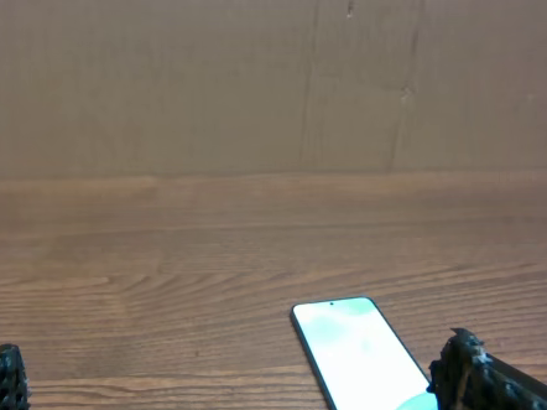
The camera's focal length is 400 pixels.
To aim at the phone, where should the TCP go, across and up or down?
104 millimeters to the right, 146 millimeters down.
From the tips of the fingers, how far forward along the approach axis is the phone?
~139 millimeters.
